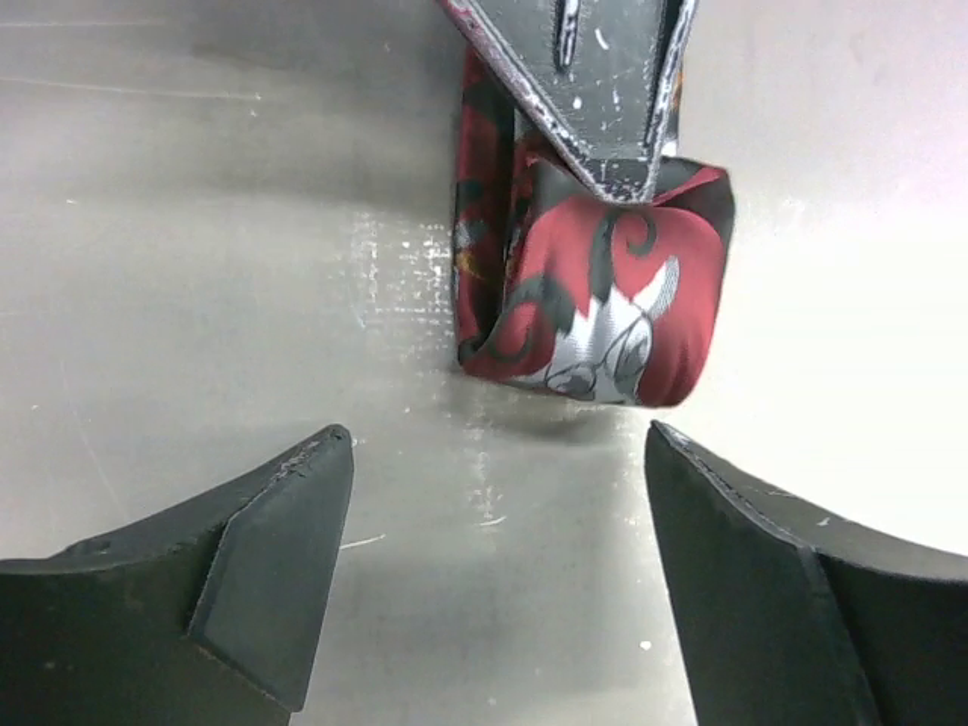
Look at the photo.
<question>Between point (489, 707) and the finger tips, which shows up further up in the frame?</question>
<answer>the finger tips</answer>
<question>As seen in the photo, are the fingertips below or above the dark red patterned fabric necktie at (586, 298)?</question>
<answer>below</answer>
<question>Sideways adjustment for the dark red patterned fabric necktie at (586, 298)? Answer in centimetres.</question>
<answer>1.9 to the right</answer>
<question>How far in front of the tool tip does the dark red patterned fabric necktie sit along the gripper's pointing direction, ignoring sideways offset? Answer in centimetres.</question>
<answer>1.0</answer>
